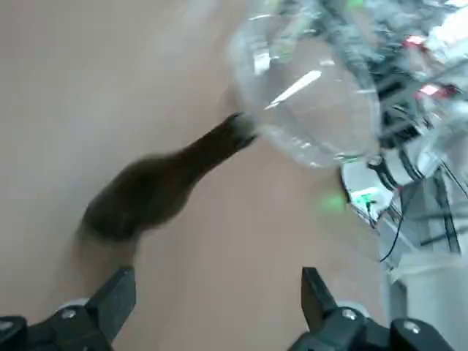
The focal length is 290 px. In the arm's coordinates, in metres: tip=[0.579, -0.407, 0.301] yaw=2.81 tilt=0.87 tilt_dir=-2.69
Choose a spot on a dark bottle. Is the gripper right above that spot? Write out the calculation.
Dark bottle: pixel (148, 193)
Where the gripper would land: (82, 294)
Offset right in the image: about 0.009 m
Offset up in the image: about 0.096 m
Image right, in the arm's axes = (cos(yaw), sin(yaw)) = (cos(2.81), sin(2.81)) = (-0.946, 0.326)
Image up, in the arm's axes = (-sin(yaw), cos(yaw)) = (-0.326, -0.946)
Move = offset right * image right + offset up * image up = 0.009 * (-0.946, 0.326) + 0.096 * (-0.326, -0.946) = (-0.040, -0.088) m
New position = tip + move = (0.579, -0.407) + (-0.040, -0.088) = (0.539, -0.495) m
Distance to move = sqrt((-0.040)^2 + (-0.088)^2) = 0.097 m
Lined up (within 0.02 m)? 0.097 >= 0.02, so no
